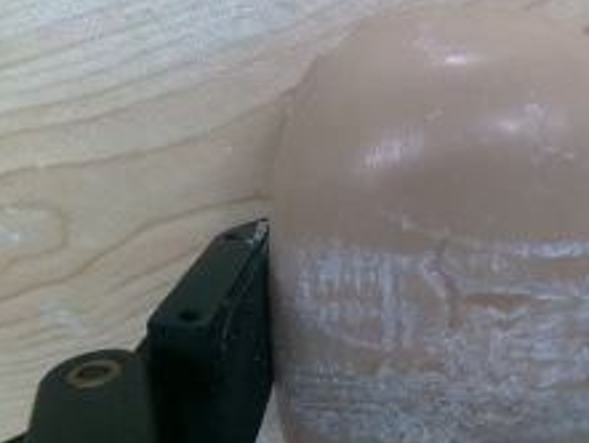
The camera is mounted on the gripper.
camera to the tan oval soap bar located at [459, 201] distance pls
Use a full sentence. The distance between the camera and the tan oval soap bar located at [459, 201] comes out to 6.4 centimetres.
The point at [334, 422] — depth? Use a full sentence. The z-distance from the camera to the point at [334, 422] is 7.4 centimetres.
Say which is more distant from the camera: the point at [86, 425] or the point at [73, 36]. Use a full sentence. In this photo, of the point at [86, 425] and the point at [73, 36], the more distant one is the point at [73, 36].
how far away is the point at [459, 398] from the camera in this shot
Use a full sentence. The camera is separated from the point at [459, 398] by 6.8 centimetres.
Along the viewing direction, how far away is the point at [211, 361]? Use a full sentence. In camera coordinates, the point at [211, 361] has a depth of 6.6 centimetres.
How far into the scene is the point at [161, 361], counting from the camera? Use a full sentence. Relative to the camera, the point at [161, 361] sits at a depth of 6.9 centimetres.
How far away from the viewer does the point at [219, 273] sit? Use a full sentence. The distance from the camera to the point at [219, 273] is 7.7 centimetres.
